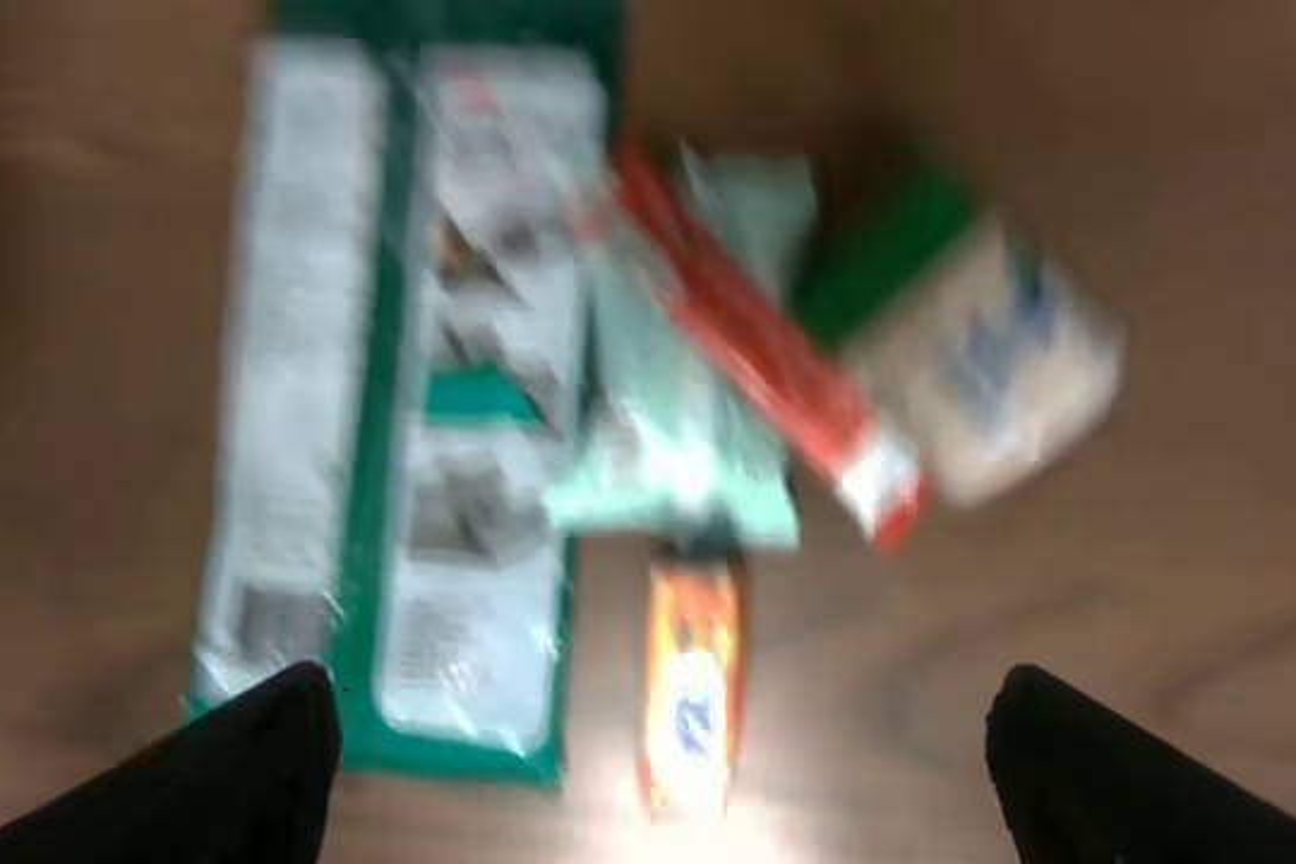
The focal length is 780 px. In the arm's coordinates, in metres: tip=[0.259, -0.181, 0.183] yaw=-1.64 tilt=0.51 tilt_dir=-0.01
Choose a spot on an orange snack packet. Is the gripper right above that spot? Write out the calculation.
Orange snack packet: pixel (694, 577)
Going straight down, the gripper lands at: (668, 567)
Error right in the picture ≈ 0.007 m
Error up in the picture ≈ -0.003 m
Picture right, in the arm's axes = (cos(yaw), sin(yaw)) = (cos(-1.64), sin(-1.64)) = (-0.069, -0.998)
Picture up, in the arm's axes = (-sin(yaw), cos(yaw)) = (0.998, -0.069)
Move = error right × picture right + error up × picture up = 0.007 × (-0.069, -0.998) + (-0.003) × (0.998, -0.069) = (-0.003, -0.007) m
New position = tip + move = (0.259, -0.181) + (-0.003, -0.007) = (0.256, -0.188) m
Length of the move = √((-0.003)² + (-0.007)²) = 0.008 m
Lined up (within 0.02 m)? 0.008 < 0.02, so yes
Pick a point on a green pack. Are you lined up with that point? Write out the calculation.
Green pack: pixel (392, 567)
Going straight down, the gripper lands at: (668, 567)
Error right in the picture ≈ -0.100 m
Error up in the picture ≈ -0.006 m
Picture right, in the arm's axes = (cos(yaw), sin(yaw)) = (cos(-1.64), sin(-1.64)) = (-0.069, -0.998)
Picture up, in the arm's axes = (-sin(yaw), cos(yaw)) = (0.998, -0.069)
Move = error right × picture right + error up × picture up = -0.100 × (-0.069, -0.998) + (-0.006) × (0.998, -0.069) = (0.001, 0.100) m
New position = tip + move = (0.259, -0.181) + (0.001, 0.100) = (0.260, -0.081) m
Length of the move = √(0.001² + 0.100²) = 0.100 m
Lined up (within 0.02 m)? 0.100 ≥ 0.02, so no
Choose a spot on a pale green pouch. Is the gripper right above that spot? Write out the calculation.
Pale green pouch: pixel (680, 459)
Going straight down, the gripper lands at: (668, 567)
Error right in the picture ≈ 0.003 m
Error up in the picture ≈ 0.033 m
Picture right, in the arm's axes = (cos(yaw), sin(yaw)) = (cos(-1.64), sin(-1.64)) = (-0.069, -0.998)
Picture up, in the arm's axes = (-sin(yaw), cos(yaw)) = (0.998, -0.069)
Move = error right × picture right + error up × picture up = 0.003 × (-0.069, -0.998) + 0.033 × (0.998, -0.069) = (0.033, -0.005) m
New position = tip + move = (0.259, -0.181) + (0.033, -0.005) = (0.292, -0.186) m
Length of the move = √(0.033² + (-0.005)²) = 0.033 m
Lined up (within 0.02 m)? 0.033 ≥ 0.02, so no
